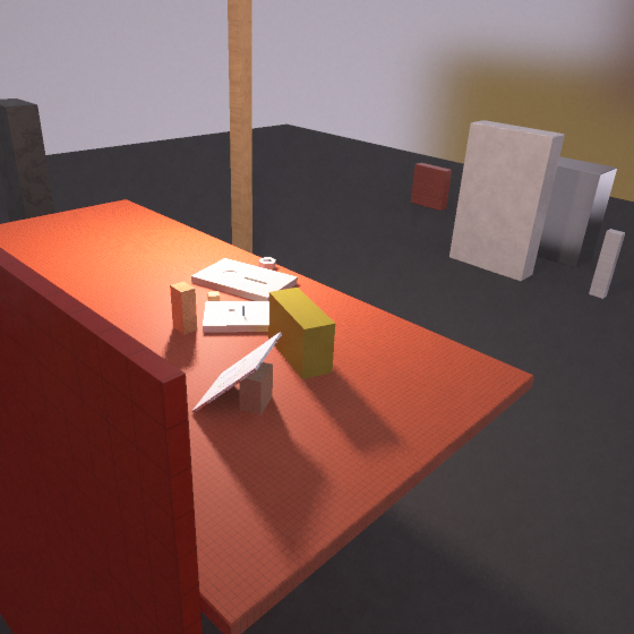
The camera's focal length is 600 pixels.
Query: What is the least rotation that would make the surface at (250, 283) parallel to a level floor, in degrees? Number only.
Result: 1
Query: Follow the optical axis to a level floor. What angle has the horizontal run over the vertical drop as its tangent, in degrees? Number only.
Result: 63
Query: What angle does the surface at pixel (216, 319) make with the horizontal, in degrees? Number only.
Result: 1
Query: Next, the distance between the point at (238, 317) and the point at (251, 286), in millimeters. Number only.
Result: 153
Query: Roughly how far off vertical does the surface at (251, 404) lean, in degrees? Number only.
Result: 0
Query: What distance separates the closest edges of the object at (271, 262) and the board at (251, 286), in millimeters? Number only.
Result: 21
